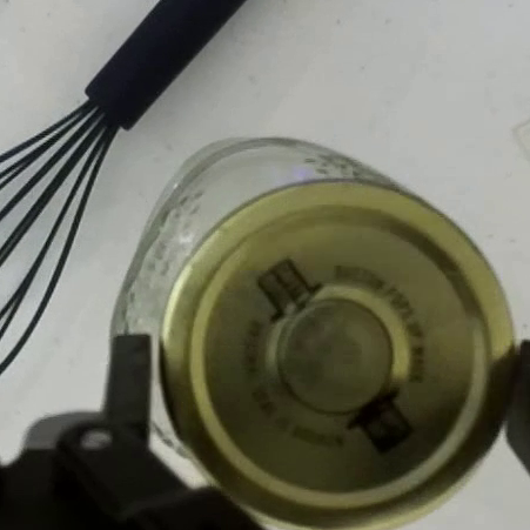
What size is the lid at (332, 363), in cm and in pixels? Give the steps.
Actual size ≈ 6.2 cm
Endpoints: (302, 529), (365, 183)
Size in pixels = √((365 - 302)² + (529 - 183)²) = 352 px
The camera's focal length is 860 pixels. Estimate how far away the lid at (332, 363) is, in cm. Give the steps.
Distance from the camera = focal length × actual size / size in pixels = 860 × 6.2 / 352 = 15.1 cm
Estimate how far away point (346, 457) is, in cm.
15.5
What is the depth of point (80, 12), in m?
0.322
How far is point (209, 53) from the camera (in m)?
0.323
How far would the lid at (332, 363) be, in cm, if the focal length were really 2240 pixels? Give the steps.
Distance from the camera = focal length × actual size / size in pixels = 2240 × 6.2 / 352 = 39.5 cm
